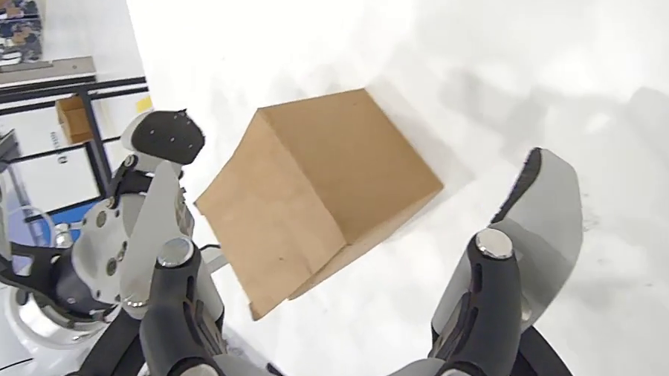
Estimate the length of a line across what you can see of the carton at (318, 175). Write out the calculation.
True size ≈ 12.5 cm
Edges: (219, 241), (397, 125)
Apparent size = √((397 - 219)² + (241 - 125)²) = 212 px
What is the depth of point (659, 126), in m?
0.124
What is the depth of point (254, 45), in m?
0.316
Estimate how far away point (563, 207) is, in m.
0.082
